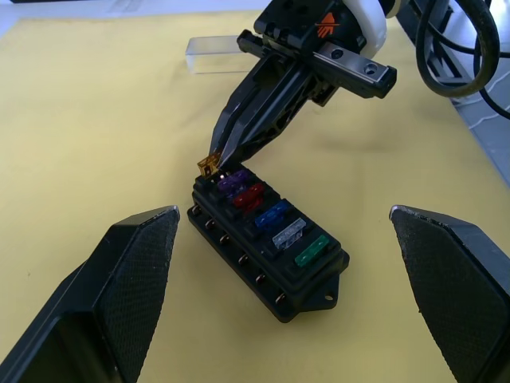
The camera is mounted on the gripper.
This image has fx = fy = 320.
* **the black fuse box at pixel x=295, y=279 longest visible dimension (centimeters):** 10.2
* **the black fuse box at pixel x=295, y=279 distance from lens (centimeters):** 15.6
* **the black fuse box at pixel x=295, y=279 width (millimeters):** 50
